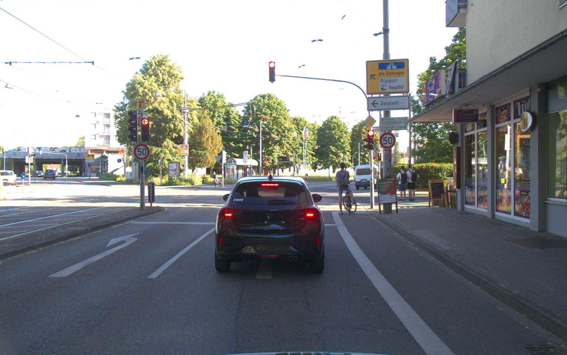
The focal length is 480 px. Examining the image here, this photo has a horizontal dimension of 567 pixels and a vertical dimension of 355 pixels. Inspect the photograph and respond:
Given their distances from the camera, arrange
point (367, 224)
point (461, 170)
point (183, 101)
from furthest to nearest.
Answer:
point (183, 101), point (461, 170), point (367, 224)

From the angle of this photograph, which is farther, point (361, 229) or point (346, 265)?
point (361, 229)

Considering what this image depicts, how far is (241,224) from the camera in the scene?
6.91 meters

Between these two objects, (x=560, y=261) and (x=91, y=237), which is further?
(x=91, y=237)

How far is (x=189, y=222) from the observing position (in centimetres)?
1435

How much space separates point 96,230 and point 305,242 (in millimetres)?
7006

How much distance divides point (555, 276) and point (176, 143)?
199 ft

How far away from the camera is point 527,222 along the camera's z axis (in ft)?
38.2

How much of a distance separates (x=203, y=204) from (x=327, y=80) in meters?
7.88

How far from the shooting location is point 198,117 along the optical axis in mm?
63422

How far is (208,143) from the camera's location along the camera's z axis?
205 ft

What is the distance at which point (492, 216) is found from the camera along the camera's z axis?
45.2ft

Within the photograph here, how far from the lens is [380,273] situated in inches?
289

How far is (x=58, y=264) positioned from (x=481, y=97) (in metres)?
10.6

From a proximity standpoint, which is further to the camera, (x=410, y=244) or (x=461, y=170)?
(x=461, y=170)

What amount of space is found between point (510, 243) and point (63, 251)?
845cm

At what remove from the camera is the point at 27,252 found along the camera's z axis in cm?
874

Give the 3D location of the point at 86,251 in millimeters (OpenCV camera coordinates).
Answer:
(-3888, 1410, 9188)

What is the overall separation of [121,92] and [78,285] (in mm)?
54242

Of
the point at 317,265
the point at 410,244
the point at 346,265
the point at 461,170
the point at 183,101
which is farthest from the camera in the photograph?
the point at 183,101

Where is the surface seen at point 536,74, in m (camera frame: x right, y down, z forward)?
(5.08, -1.95, 9.76)

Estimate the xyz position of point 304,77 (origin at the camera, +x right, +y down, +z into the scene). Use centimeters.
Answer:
(71, -405, 2082)

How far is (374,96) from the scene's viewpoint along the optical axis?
17.6m
